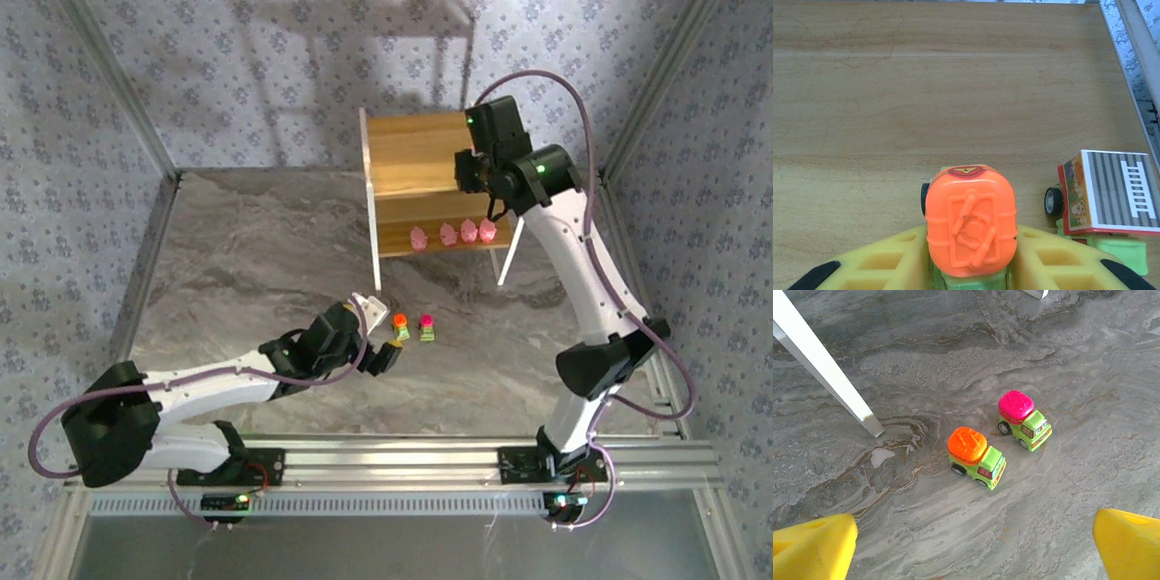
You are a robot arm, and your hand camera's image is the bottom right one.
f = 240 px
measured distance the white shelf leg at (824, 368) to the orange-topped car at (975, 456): 117 millimeters
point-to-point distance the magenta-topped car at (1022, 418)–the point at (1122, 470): 102 millimeters
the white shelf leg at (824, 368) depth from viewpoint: 147 millimeters
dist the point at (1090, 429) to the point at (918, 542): 186 millimeters
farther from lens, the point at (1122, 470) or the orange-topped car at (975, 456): The point at (1122, 470)
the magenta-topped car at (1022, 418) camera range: 202 millimeters
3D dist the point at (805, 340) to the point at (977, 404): 153 millimeters
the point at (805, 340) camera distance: 130 millimeters
